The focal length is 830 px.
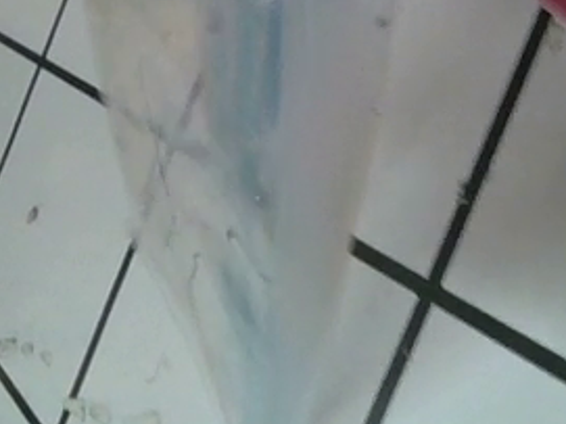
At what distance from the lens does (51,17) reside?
12.27 inches

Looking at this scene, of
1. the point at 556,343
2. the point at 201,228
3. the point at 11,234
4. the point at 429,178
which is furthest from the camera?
the point at 11,234

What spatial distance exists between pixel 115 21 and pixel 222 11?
0.191ft

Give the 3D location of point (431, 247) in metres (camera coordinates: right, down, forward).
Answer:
(0.030, 0.007, 0.171)

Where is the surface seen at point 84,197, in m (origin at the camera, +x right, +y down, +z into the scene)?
(-0.065, -0.005, 0.268)

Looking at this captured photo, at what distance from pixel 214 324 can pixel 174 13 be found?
99 millimetres

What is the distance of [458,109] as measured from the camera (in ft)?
0.562

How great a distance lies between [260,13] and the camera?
222 mm

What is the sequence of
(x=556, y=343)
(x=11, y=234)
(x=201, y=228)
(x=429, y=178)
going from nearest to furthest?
1. (x=556, y=343)
2. (x=429, y=178)
3. (x=201, y=228)
4. (x=11, y=234)

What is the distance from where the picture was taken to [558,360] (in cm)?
14.8

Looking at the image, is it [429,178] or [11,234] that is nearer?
[429,178]

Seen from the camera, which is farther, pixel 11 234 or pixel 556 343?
pixel 11 234

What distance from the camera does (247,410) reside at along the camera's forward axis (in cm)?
20.0

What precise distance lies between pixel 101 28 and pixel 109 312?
10.1 centimetres

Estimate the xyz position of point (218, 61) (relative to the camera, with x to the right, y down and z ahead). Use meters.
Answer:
(-0.018, -0.043, 0.232)

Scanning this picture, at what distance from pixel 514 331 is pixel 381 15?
7.9cm

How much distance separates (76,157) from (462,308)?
6.29 inches

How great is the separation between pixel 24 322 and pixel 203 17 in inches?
4.76

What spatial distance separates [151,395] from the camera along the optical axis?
22.6 centimetres

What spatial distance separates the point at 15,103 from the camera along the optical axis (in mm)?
318

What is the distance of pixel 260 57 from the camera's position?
21.9cm

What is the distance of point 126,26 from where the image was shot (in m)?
0.271
